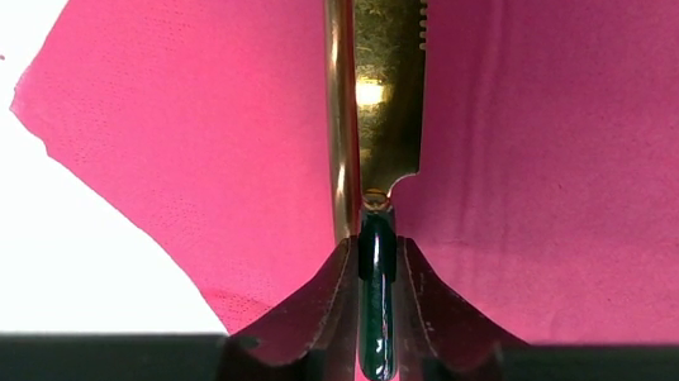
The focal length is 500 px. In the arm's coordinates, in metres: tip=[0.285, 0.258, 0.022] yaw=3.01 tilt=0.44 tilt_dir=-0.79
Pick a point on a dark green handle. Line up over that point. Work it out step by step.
Dark green handle: pixel (376, 314)
Where the gripper would land: (397, 210)
Error right in the picture ~ 0.007 m (measured in the arm's xy plane; from this camera angle, the point appears left of the landing spot)
Error up in the picture ~ -0.008 m
Picture right, in the arm's axes = (cos(yaw), sin(yaw)) = (cos(3.01), sin(3.01)) = (-0.991, 0.131)
Picture up, in the arm's axes = (-sin(yaw), cos(yaw)) = (-0.131, -0.991)
Move = error right * picture right + error up * picture up = 0.007 * (-0.991, 0.131) + (-0.008) * (-0.131, -0.991) = (-0.006, 0.009) m
New position = tip + move = (0.285, 0.258) + (-0.006, 0.009) = (0.279, 0.267) m
Distance to move = sqrt((-0.006)**2 + 0.009**2) = 0.011 m
Lined up before the move (within 0.02 m)? 0.011 < 0.02, so yes
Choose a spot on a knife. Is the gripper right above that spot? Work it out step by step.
Knife: pixel (393, 36)
Where the gripper would land: (397, 210)
Error right in the picture ~ 0.002 m
Error up in the picture ~ 0.061 m
Picture right, in the arm's axes = (cos(yaw), sin(yaw)) = (cos(3.01), sin(3.01)) = (-0.991, 0.131)
Picture up, in the arm's axes = (-sin(yaw), cos(yaw)) = (-0.131, -0.991)
Move = error right * picture right + error up * picture up = 0.002 * (-0.991, 0.131) + 0.061 * (-0.131, -0.991) = (-0.010, -0.060) m
New position = tip + move = (0.285, 0.258) + (-0.010, -0.060) = (0.275, 0.198) m
Distance to move = sqrt((-0.010)**2 + (-0.060)**2) = 0.061 m
Lined up (within 0.02 m)? 0.061 >= 0.02, so no
